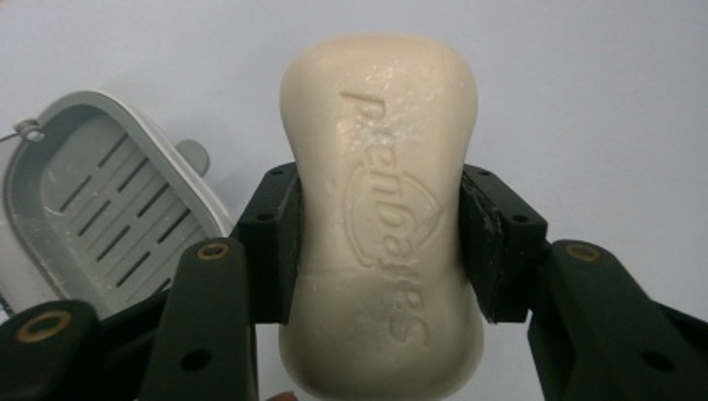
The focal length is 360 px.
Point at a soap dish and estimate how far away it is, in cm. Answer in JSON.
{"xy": [111, 204], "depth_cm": 17.1}
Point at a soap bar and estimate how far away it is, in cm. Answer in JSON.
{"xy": [381, 331], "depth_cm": 8.9}
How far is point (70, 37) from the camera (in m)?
0.22
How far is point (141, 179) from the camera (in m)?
0.17
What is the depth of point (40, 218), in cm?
17.4
